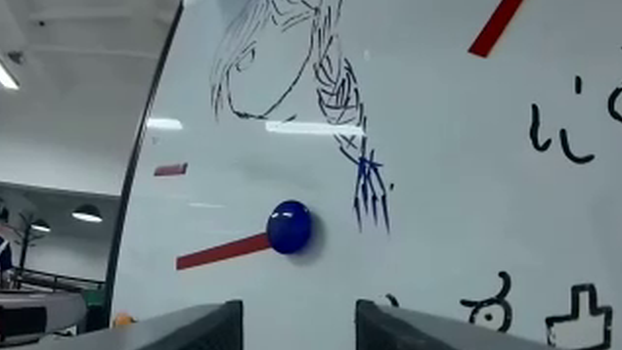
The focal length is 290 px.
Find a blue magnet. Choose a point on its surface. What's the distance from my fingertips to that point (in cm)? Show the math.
Where the fingertips would meet: at (284, 292), depth ≈ 10.7 cm
Blue magnet: at (288, 231), depth ≈ 15.1 cm
Ahead = object depth - fingertip depth = 15.1 - 10.7 = 4.4 cm
Right of the fingertips ≈ 0.0 cm
Down from the fingertips ≈ -1.2 cm
Straight-line distance = √(ahead² + right² + down²) = √(4.4² + 0.0² + (-1.2)²) = 4.6 cm
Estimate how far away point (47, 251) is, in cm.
343.6
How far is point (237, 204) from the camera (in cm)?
19.8
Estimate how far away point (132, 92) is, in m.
3.347
